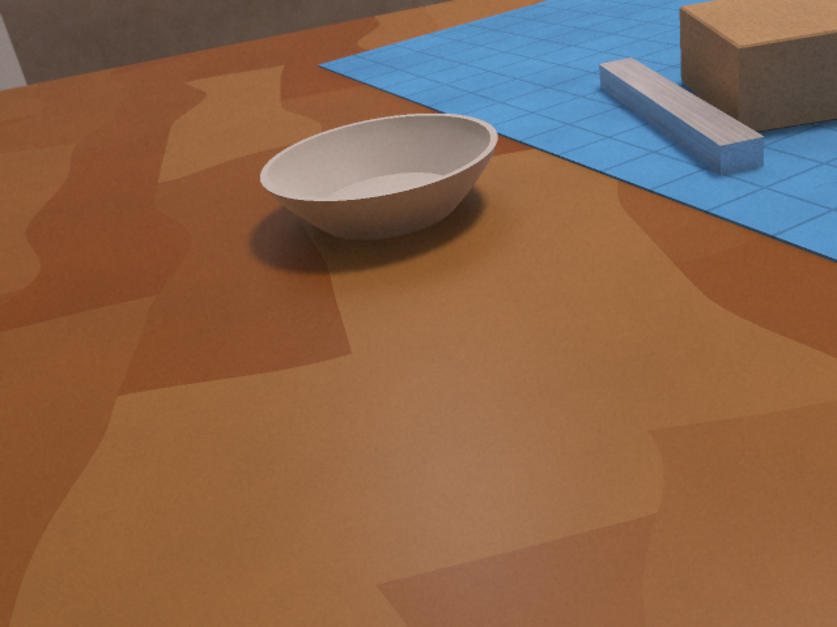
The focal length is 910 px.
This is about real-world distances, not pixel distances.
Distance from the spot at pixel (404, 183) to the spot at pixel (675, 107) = 105 millimetres
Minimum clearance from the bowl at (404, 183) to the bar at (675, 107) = 69 millimetres
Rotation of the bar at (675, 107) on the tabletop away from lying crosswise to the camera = 82°
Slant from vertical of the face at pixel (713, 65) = 0°
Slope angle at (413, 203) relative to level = 56°
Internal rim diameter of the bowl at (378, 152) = 79 millimetres
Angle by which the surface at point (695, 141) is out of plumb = 0°
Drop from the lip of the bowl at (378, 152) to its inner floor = 18 millimetres
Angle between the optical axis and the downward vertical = 62°
